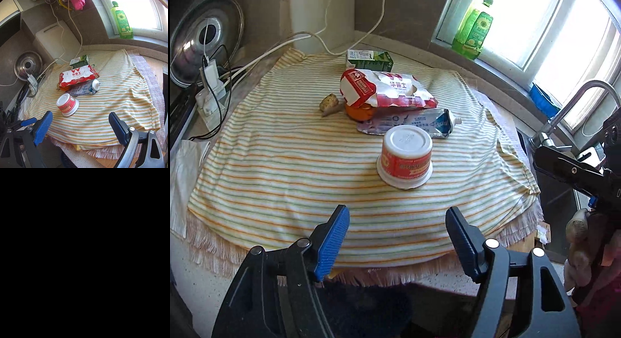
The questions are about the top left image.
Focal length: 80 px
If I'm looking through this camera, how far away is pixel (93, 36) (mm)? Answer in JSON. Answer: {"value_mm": 506}
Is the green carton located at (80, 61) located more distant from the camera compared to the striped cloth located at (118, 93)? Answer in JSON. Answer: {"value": true}
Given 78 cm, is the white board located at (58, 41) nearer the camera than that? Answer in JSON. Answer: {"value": true}
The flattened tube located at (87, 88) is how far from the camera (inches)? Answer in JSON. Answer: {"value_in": 11.3}
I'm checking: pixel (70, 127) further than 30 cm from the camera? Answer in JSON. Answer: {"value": false}
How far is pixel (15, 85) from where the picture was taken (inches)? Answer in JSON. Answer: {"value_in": 23.1}
